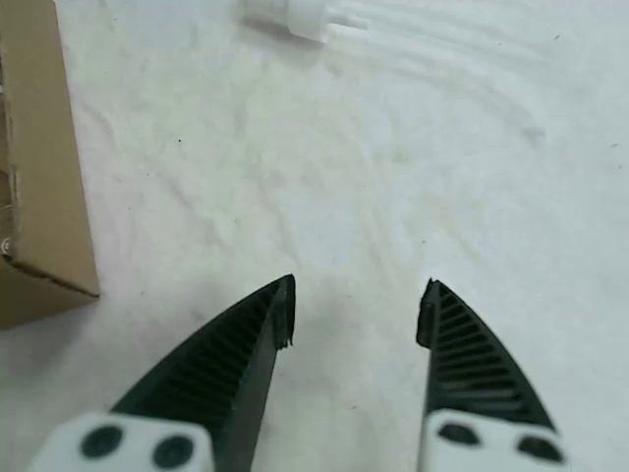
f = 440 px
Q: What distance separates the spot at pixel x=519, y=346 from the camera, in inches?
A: 7.7 inches
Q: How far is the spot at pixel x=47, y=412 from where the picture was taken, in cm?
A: 17.5 centimeters
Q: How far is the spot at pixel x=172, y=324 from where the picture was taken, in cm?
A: 19.2 centimeters
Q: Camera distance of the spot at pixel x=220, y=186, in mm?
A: 213 millimeters
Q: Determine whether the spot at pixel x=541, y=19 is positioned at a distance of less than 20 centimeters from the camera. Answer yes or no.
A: no
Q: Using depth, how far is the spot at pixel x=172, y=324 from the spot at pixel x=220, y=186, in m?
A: 0.068 meters
